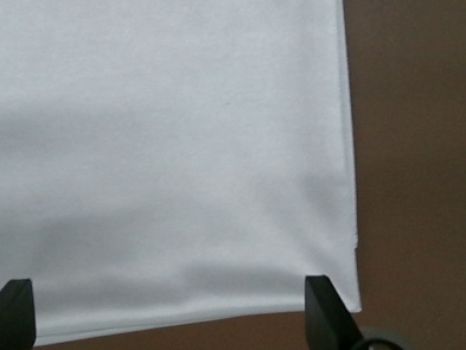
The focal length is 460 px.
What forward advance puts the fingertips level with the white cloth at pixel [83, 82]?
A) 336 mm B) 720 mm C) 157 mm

C) 157 mm

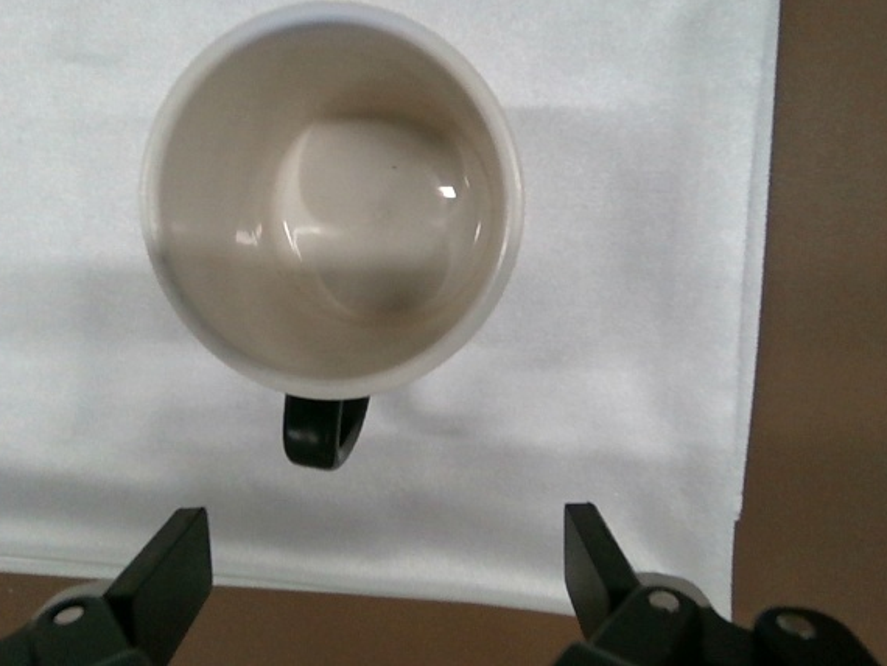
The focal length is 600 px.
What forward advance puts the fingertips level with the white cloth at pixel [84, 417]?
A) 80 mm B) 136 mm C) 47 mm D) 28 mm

A) 80 mm

